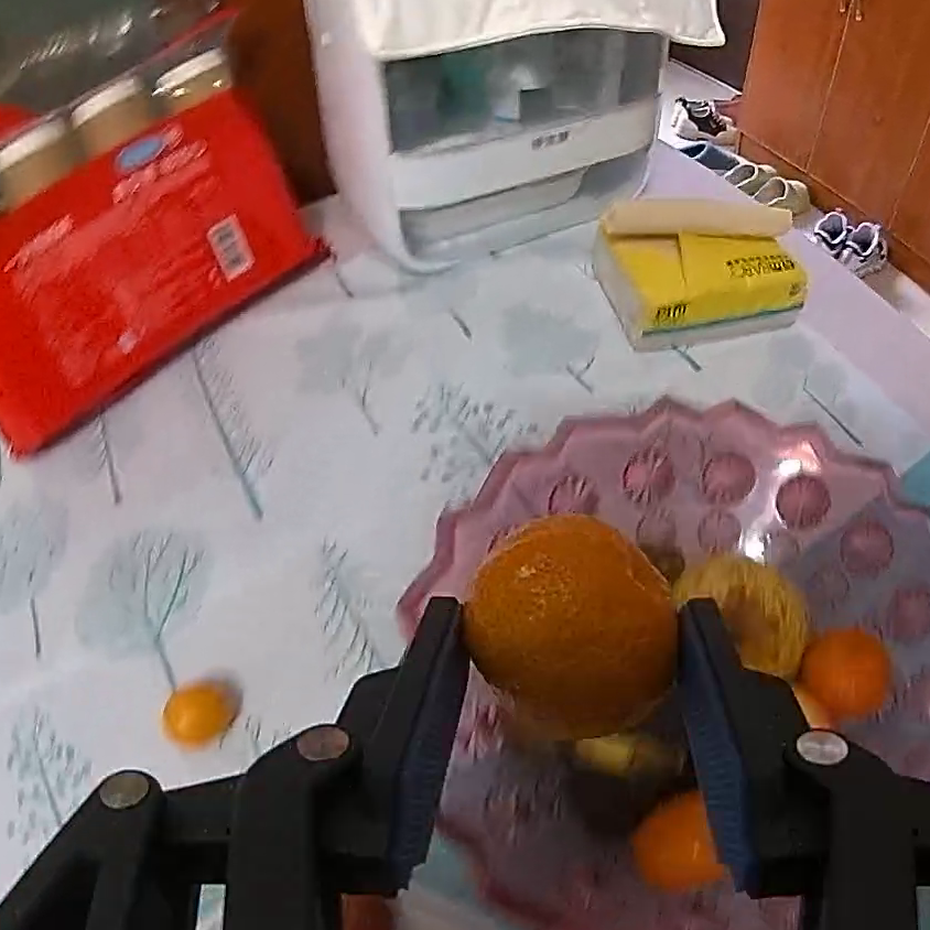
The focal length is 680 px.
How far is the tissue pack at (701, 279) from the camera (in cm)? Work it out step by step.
Real size: about 9.8 cm
Edge pixels: (687, 197), (712, 335)
Size in pixels = sqrt((712 - 687)^2 + (335 - 197)^2) = 140 px
Distance = focal length * real size / size in pixels = 680 * 9.8 / 140 = 47.6 cm
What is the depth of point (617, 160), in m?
0.522
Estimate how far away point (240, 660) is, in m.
0.314
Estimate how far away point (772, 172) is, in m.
1.998
